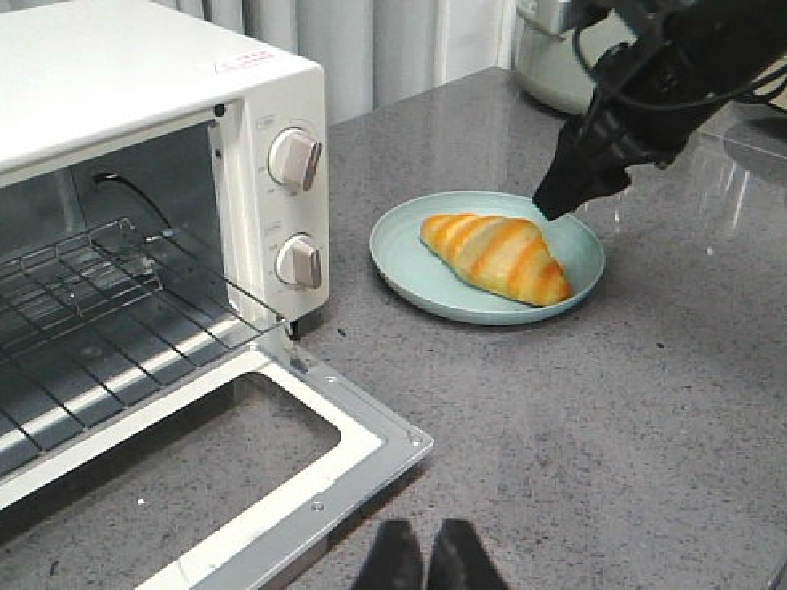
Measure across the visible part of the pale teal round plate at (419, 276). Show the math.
Physical size ≈ 20.0 cm
Opposite edges: (372, 258), (605, 258)
Size in pixels = 605 − 372 = 233 px
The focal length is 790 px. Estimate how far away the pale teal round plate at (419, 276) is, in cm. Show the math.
Depth = focal length × physical size ÷ size in pixels = 790 × 20.0 ÷ 233 = 67.8 cm
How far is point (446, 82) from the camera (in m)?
1.024
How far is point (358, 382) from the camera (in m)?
0.553
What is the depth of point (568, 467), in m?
0.505
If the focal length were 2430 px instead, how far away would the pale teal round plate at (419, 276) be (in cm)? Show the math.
Depth = focal length × physical size ÷ size in pixels = 2430 × 20.0 ÷ 233 = 208.6 cm
